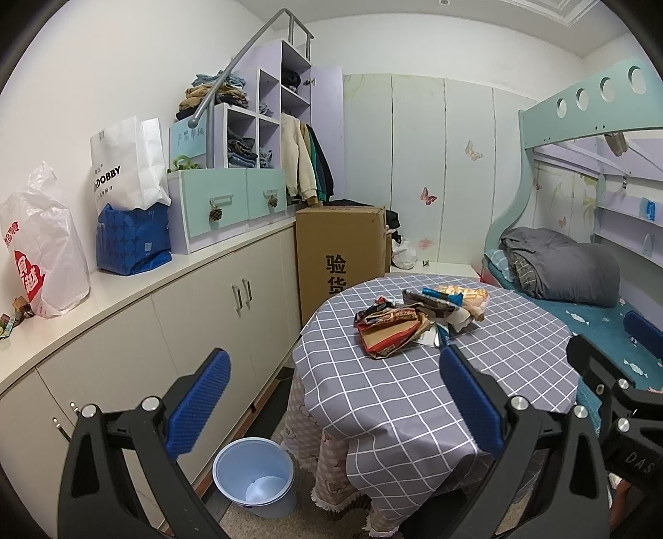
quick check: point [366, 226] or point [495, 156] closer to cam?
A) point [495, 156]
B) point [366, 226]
B
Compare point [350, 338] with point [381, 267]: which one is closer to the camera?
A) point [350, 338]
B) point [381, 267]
A
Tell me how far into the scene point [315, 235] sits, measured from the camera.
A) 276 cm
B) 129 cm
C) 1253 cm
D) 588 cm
B
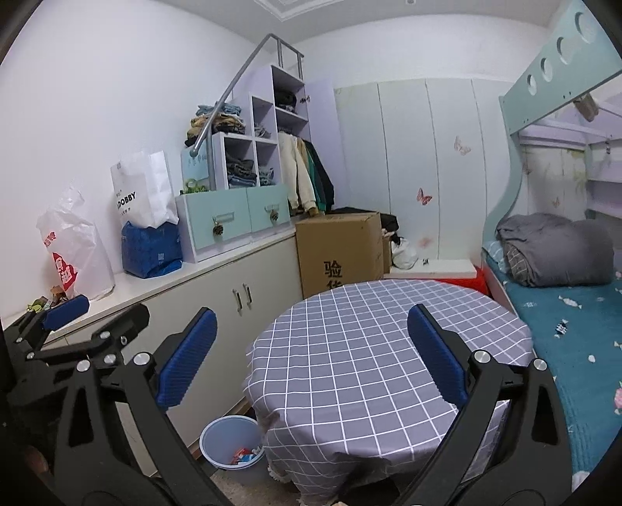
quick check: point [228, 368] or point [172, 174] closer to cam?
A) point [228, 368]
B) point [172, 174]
A
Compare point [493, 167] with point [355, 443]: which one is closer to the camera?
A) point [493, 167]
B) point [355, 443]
B
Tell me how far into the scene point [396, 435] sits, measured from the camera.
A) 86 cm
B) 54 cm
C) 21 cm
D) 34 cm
C
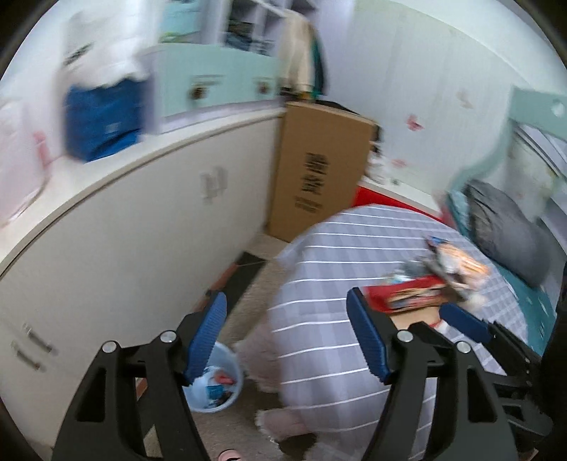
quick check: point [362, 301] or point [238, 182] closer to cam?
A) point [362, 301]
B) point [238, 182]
A
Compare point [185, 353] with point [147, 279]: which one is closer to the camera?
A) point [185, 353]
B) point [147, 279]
A
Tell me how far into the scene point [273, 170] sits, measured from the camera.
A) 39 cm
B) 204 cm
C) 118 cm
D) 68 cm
C
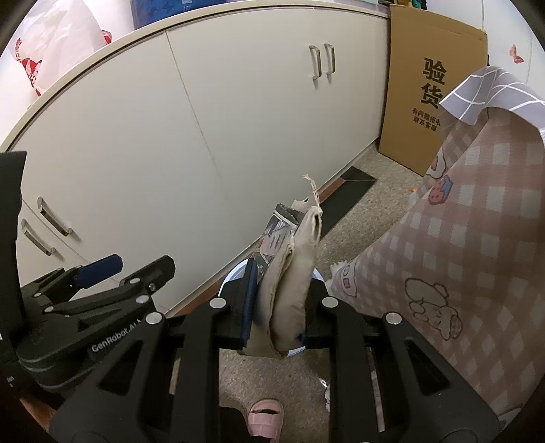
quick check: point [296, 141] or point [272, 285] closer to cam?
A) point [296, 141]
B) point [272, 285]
B
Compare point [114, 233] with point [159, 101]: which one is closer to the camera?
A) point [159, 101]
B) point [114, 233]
A
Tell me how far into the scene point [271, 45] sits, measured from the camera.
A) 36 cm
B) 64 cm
A
